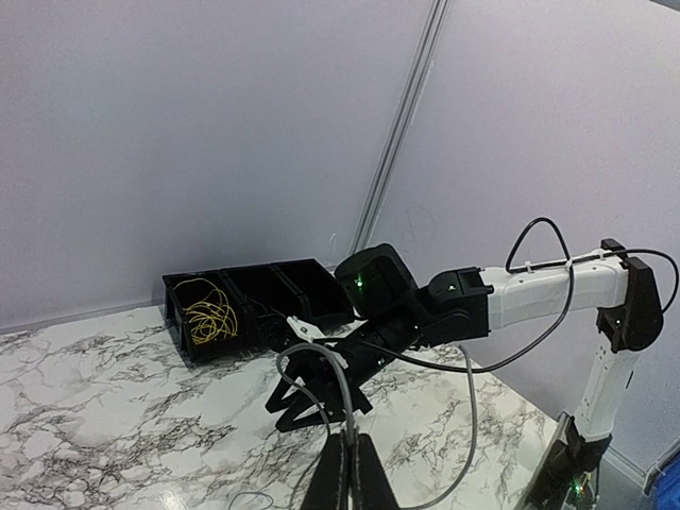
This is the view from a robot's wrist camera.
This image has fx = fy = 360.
In the comparison between the spot at pixel x=310, y=462 and the spot at pixel x=565, y=235, the closer to the camera is the spot at pixel x=310, y=462.
Comparing the spot at pixel x=431, y=95 with the spot at pixel x=83, y=330, the nearer to the camera is the spot at pixel x=83, y=330.
Looking through the camera, the spot at pixel x=222, y=271 is about 68.4 centimetres away.
The distance between the camera and the spot at pixel x=64, y=412 comes out to 37.0 centimetres.
distance from the spot at pixel x=64, y=412 to the spot at pixel x=310, y=462 is roughly 36.8 centimetres
The distance from the camera to the spot at pixel x=498, y=153 is 75.3 centimetres.
